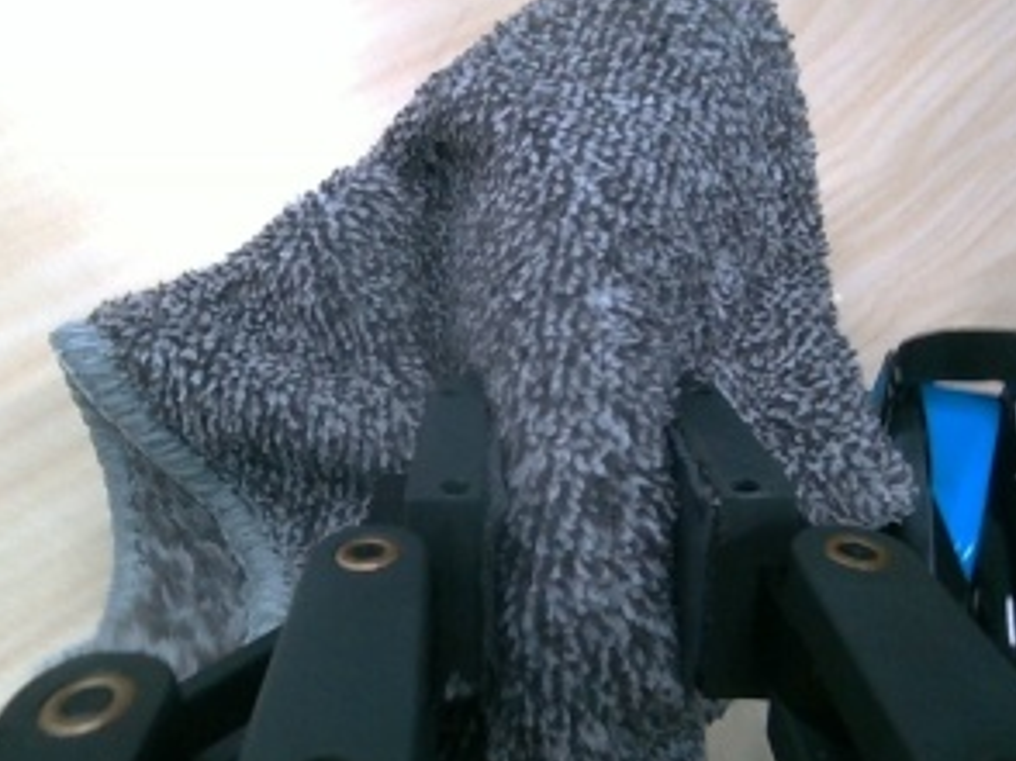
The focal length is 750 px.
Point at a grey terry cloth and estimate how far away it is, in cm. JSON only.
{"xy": [565, 247], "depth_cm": 8.9}
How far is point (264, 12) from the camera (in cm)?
21.3
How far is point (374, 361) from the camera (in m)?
0.107
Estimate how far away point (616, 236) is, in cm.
9.0
